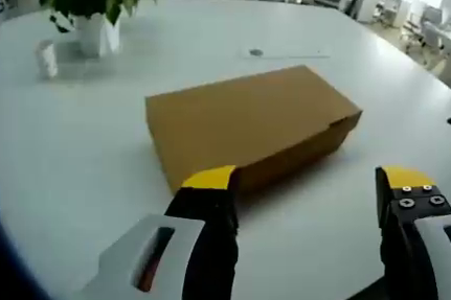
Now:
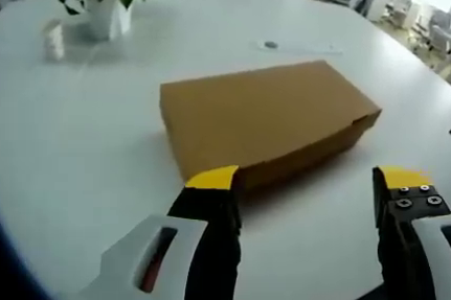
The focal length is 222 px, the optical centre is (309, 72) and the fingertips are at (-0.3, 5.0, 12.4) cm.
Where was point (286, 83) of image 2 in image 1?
[266, 89]
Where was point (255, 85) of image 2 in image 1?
[236, 93]
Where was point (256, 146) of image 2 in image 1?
[237, 151]
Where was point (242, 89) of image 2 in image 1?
[223, 97]
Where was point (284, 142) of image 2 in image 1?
[264, 146]
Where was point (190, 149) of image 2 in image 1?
[175, 157]
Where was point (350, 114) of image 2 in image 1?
[330, 116]
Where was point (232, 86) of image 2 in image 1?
[214, 95]
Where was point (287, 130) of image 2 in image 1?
[267, 134]
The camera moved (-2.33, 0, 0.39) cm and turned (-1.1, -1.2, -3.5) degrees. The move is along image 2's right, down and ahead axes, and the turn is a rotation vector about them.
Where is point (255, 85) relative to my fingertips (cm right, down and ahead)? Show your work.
Same point in image 1: (236, 93)
Lens distortion: too large to triangulate
Depth by eye ≈ 30.8 cm
Right of the camera ≈ -7.7 cm
Down from the camera ≈ 1.8 cm
From the fingertips = (right, down, depth) − fingertips = (-7.7, 1.8, 30.8) − (-0.3, 5.0, 12.4) = (-7.4, -3.2, 18.4) cm
Between the fingers? no
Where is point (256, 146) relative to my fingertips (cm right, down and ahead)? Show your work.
Same point in image 1: (237, 151)
Lens distortion: too large to triangulate
Depth by eye ≈ 22.3 cm
Right of the camera ≈ -5.7 cm
Down from the camera ≈ 7.9 cm
From the fingertips = (right, down, depth) − fingertips = (-5.7, 7.9, 22.3) − (-0.3, 5.0, 12.4) = (-5.4, 2.9, 9.9) cm
Between the fingers? no
